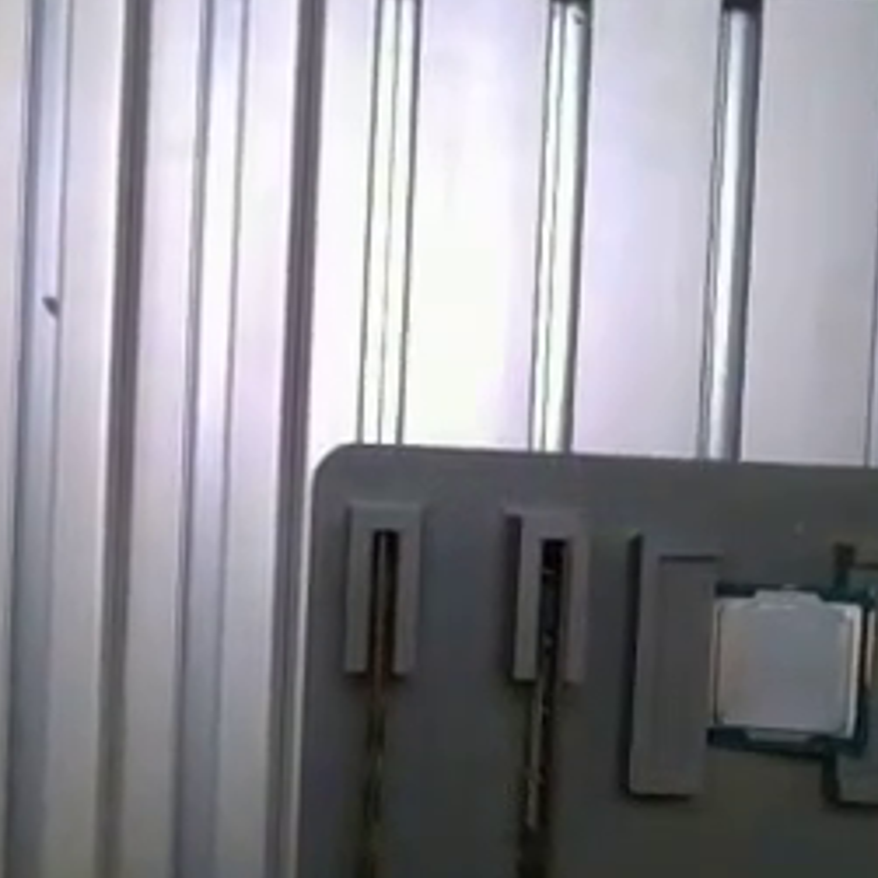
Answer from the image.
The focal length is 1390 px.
need width of the small square white-topped chip
Round it.
Answer: Approximately 0.03m
How far does the small square white-topped chip lie from the point of view of this shot? Round it.
Answer: Approximately 0.30m
